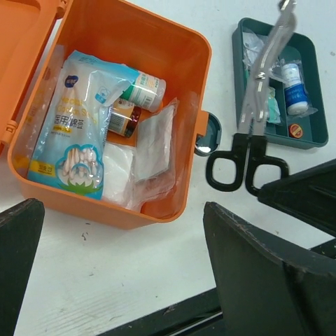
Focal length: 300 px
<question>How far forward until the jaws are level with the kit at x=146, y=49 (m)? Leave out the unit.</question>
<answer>0.272</answer>
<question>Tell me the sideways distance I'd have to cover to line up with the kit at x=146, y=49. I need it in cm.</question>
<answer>right 1.9</answer>
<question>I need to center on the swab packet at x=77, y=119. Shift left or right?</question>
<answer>left</answer>
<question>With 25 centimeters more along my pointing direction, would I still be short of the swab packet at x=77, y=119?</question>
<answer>Nope</answer>
